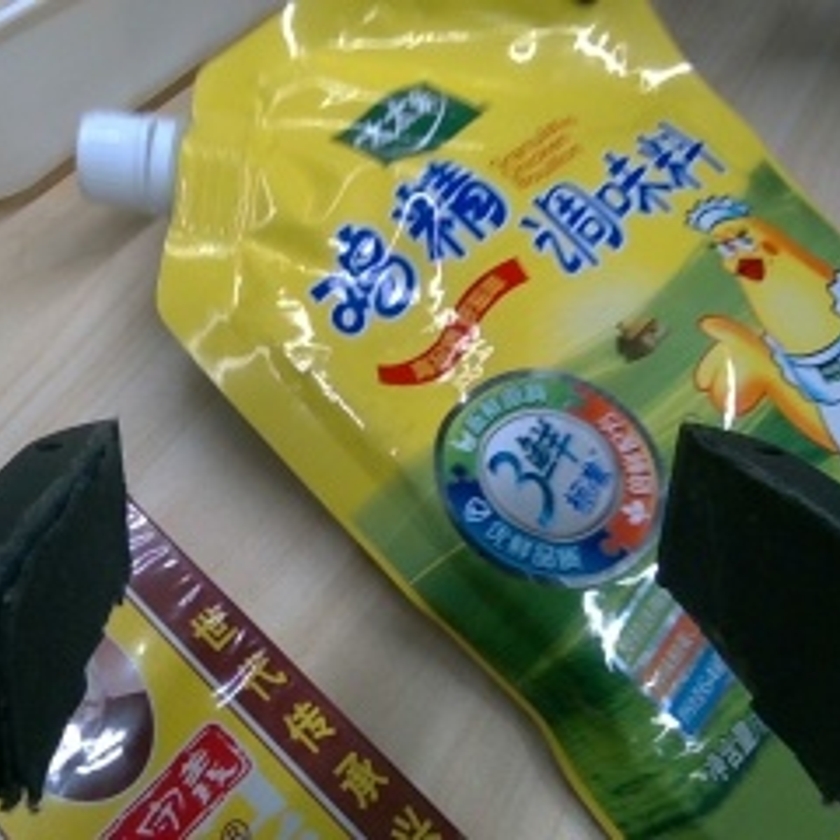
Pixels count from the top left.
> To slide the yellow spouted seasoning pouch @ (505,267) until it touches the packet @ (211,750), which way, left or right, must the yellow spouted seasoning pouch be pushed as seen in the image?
left
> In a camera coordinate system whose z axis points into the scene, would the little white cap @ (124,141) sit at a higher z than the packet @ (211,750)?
yes
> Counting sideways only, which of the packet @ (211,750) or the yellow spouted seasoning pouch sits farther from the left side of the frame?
the yellow spouted seasoning pouch
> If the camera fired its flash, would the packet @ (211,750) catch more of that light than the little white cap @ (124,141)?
yes
